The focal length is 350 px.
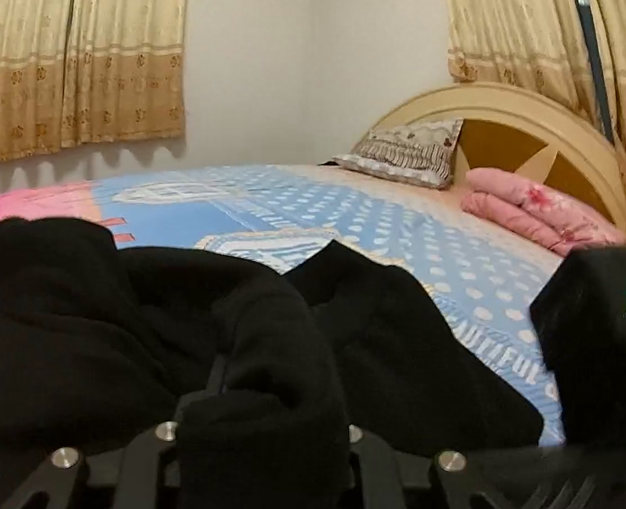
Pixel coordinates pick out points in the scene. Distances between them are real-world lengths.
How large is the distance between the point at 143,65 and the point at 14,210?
52.81 inches

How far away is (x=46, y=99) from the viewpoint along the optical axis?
126.0cm

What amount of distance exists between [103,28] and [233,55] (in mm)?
826

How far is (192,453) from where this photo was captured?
0.211 feet

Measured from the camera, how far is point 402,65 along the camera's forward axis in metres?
1.62

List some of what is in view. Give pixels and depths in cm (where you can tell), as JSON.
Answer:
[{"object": "curved headboard", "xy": [523, 125], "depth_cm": 118.0}, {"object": "folded pink blanket", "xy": [540, 209], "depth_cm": 80.7}, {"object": "large black garment", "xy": [75, 326]}, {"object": "patterned pillow", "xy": [405, 153], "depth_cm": 148.6}]

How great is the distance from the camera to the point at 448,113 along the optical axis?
1.46m

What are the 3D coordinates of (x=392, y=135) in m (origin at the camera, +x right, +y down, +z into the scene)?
(0.402, -0.585, 1.591)

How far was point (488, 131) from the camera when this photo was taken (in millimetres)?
1317

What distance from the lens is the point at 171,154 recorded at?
184.6 centimetres

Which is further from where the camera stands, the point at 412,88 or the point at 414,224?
the point at 412,88

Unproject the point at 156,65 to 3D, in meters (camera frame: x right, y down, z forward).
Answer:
(-0.837, -1.101, 1.582)

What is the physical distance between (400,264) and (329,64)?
2003 millimetres

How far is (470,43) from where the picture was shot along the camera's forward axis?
4.270ft

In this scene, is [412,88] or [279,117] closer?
[412,88]

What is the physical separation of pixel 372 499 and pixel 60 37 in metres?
2.14

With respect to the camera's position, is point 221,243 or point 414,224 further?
point 414,224

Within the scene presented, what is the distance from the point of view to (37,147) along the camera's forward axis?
1311mm
